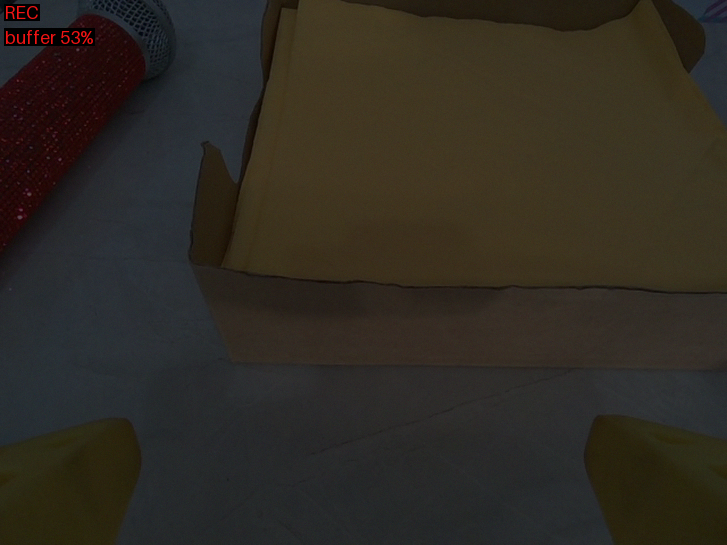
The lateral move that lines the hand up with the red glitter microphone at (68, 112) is 13.0 centimetres to the left.
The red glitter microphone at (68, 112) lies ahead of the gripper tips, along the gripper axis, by 14.2 centimetres.
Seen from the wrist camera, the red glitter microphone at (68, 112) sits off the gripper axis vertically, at 5.0 centimetres up.
